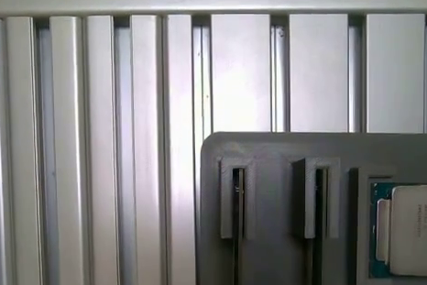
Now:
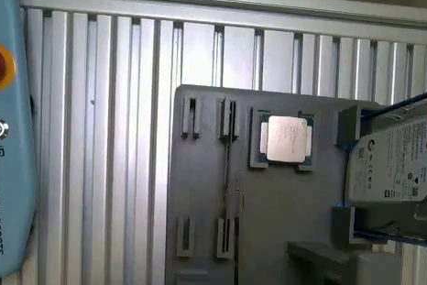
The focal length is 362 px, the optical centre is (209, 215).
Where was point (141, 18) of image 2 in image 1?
[131, 15]
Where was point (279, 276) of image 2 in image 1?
out of view
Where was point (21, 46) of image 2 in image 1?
out of view
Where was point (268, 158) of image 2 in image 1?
[394, 270]
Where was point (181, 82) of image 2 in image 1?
[213, 125]
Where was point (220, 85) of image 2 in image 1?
[286, 125]
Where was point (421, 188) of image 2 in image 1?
out of view
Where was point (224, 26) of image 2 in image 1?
[289, 14]
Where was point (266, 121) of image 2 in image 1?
[386, 197]
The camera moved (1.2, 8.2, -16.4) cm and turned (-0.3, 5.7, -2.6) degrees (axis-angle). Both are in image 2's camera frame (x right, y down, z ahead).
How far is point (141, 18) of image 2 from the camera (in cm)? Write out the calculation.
In image 1: (131, 15)
Lens distortion: small
Corrected for the turn = (131, 15) rotated by (0.3, -5.7, 2.6) degrees = (102, 3)
Shift in x = 102 - 141 = -39 px
Pixels from centre = 102 - 209 = -107 px
Depth = (focal length * move right - pixels from centre * move ahead) / shift = (362 * 1.2 - (-107) * (-16.4)) / (-39) = (434.4 - 1754.8) / (-39) = -1320.4 / (-39) = 33.9 cm
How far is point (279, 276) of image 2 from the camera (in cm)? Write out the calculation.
In image 1: out of view, so can't triangulate
Depth ~ 35.8 cm
